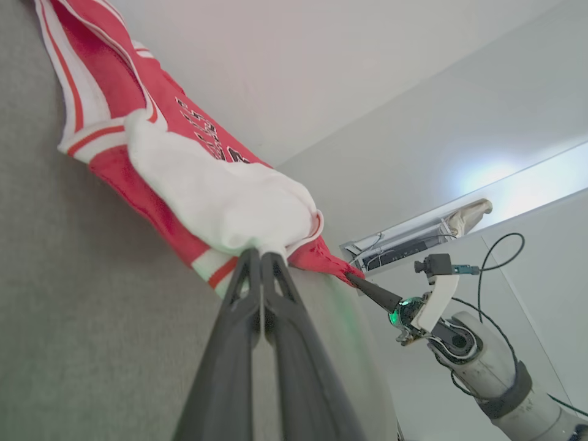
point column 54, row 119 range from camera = 15.9 cm.
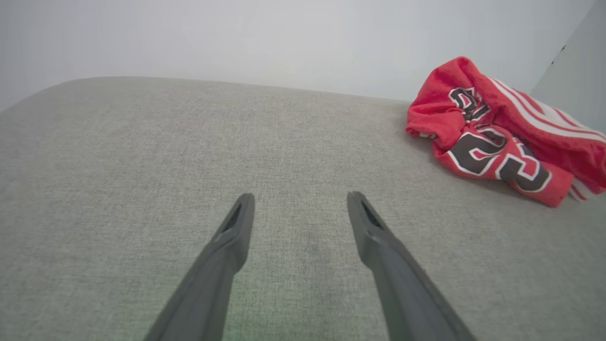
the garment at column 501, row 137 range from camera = 20.9 cm.
